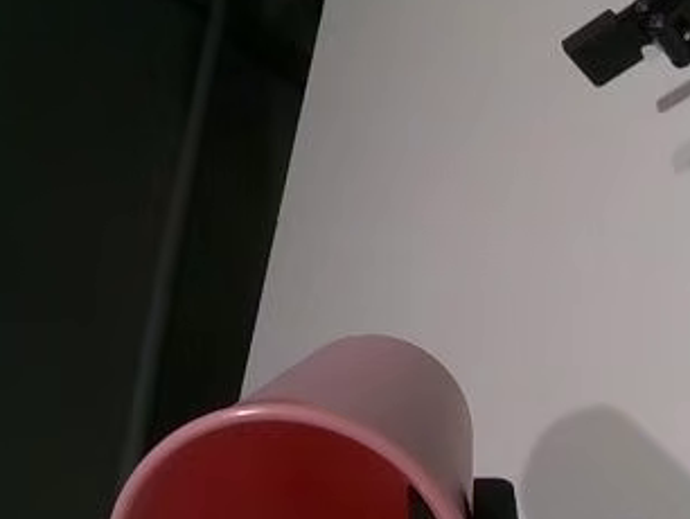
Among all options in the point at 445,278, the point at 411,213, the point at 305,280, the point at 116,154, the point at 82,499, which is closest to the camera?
the point at 445,278

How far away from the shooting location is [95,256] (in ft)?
3.676

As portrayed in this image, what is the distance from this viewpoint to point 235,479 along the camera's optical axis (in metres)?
0.194

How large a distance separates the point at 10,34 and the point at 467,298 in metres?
0.935

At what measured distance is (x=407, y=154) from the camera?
518mm

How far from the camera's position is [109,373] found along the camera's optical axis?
3.500 ft

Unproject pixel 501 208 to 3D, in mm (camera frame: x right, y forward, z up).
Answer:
(79, 438, 25)

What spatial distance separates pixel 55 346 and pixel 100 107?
367 mm

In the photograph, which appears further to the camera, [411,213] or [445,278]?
[411,213]

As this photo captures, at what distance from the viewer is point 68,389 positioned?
1015 mm

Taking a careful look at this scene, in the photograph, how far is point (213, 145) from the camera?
139.0 cm

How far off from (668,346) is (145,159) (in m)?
1.017

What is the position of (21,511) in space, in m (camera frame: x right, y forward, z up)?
(-0.325, 0.916, -0.254)

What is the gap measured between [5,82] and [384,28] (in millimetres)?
685

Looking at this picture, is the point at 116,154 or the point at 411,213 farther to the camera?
the point at 116,154

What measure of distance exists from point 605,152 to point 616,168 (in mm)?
14

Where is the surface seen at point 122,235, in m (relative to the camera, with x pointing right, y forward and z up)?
(-0.285, 1.166, 0.031)

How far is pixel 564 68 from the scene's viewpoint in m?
0.455

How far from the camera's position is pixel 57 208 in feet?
3.625

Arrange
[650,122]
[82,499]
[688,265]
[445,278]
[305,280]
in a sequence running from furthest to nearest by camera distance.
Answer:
[82,499]
[305,280]
[445,278]
[650,122]
[688,265]

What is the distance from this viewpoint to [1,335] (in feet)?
3.214

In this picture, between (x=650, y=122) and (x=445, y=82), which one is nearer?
(x=650, y=122)

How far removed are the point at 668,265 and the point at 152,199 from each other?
97.1cm
